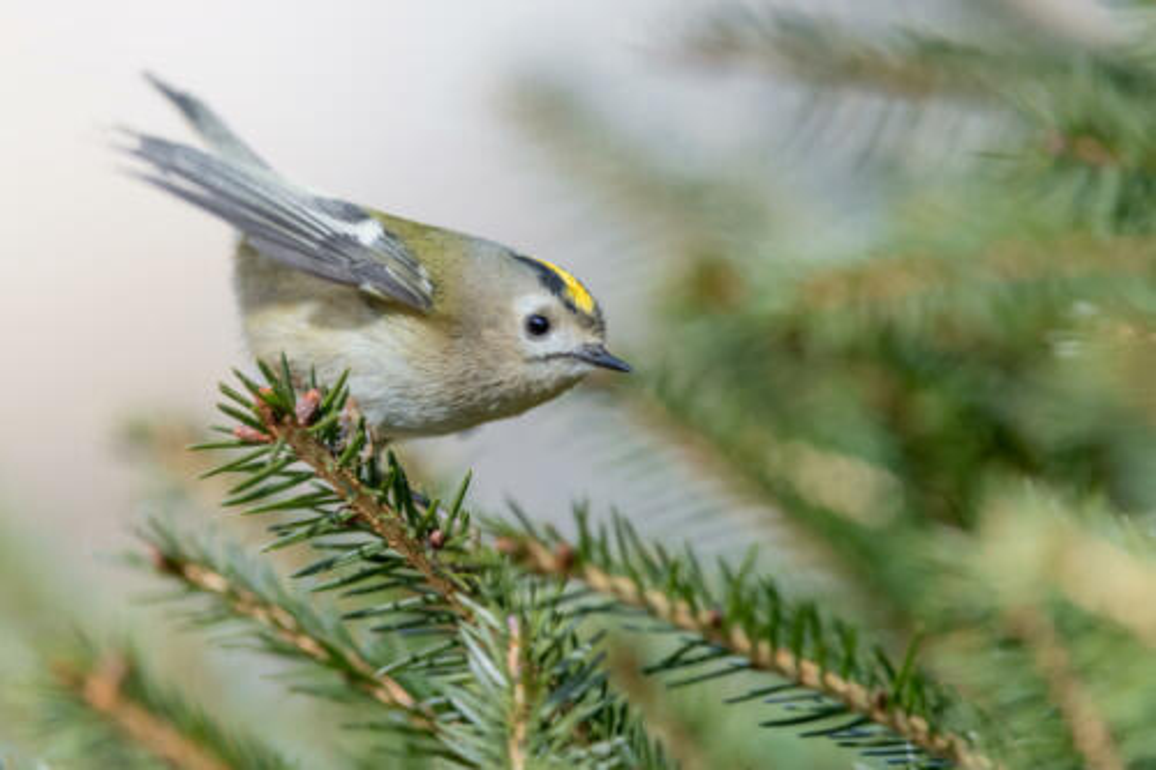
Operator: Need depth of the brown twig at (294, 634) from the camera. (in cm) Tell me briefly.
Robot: The estimated depth of the brown twig at (294, 634) from the camera is 24.0 cm.
